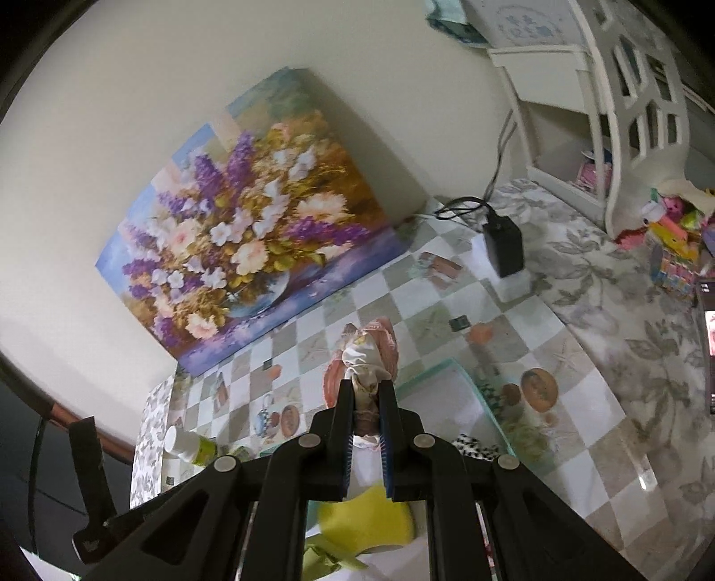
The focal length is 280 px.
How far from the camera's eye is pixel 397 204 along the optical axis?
52.2 centimetres

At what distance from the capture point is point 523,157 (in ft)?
1.450

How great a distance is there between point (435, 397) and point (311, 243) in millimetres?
319

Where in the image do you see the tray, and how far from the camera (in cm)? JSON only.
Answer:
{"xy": [429, 373], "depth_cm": 29.8}

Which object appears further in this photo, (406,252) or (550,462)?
(406,252)

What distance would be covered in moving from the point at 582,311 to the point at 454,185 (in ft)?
1.179

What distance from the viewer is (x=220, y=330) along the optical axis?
1.748ft

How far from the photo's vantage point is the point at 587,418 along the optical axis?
19.4cm

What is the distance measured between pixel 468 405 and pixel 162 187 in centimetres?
58.9

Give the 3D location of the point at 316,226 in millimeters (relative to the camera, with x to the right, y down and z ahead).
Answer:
(-78, -149, 442)

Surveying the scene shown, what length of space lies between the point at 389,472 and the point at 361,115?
512mm

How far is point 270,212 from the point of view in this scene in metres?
0.420

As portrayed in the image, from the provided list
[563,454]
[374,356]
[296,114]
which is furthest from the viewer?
[296,114]

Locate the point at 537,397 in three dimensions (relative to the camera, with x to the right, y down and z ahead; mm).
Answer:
(186, 88, 239)

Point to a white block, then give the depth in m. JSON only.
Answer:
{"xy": [512, 285], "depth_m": 0.306}

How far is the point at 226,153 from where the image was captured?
354mm

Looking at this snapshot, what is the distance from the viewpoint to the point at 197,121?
33.5 cm

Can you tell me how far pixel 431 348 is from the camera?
1.117 feet

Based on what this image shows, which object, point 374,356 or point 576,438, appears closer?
point 374,356
